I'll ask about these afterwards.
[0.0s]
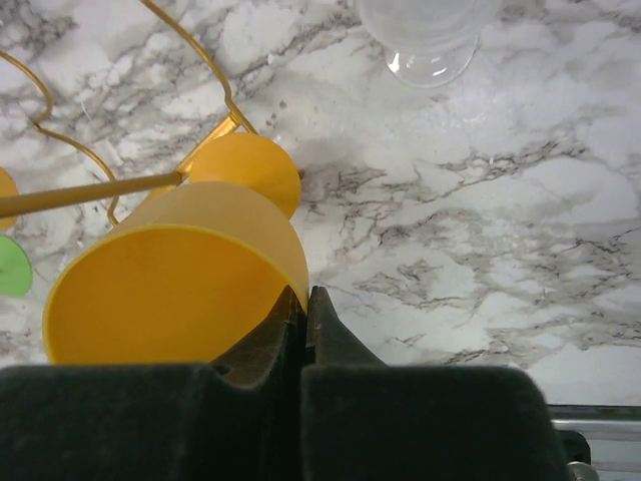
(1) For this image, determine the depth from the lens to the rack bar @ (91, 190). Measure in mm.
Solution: Around 228 millimetres
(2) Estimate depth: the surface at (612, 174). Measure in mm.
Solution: Around 275 millimetres
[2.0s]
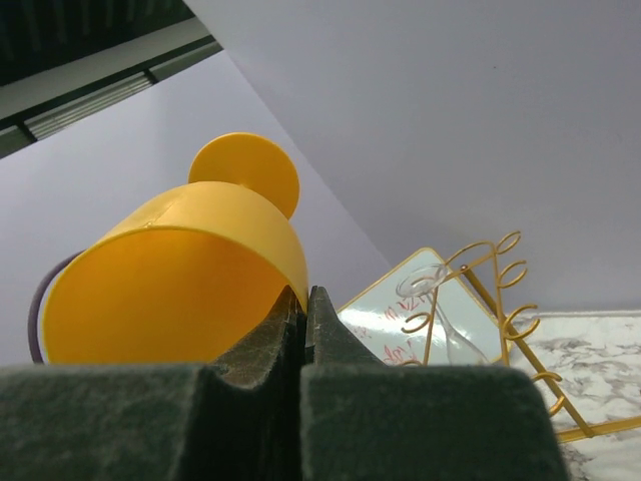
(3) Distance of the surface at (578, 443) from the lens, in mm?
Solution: Around 552 millimetres
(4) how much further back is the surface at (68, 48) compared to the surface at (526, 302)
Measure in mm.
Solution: Around 1657 millimetres
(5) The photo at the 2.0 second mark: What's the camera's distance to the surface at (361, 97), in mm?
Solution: Around 803 millimetres
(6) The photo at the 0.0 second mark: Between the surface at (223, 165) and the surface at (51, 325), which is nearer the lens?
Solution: The surface at (51, 325)
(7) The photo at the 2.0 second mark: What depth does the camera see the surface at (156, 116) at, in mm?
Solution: Around 921 millimetres
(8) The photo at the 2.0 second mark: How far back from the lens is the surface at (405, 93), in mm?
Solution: Around 726 millimetres
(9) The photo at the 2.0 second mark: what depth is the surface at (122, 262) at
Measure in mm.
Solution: Around 154 millimetres
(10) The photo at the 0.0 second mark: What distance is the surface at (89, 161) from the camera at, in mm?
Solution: Around 384 millimetres
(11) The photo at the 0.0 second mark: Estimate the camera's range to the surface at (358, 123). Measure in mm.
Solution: Around 311 millimetres
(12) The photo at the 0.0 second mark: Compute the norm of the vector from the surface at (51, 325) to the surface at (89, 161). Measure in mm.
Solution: Around 319 millimetres
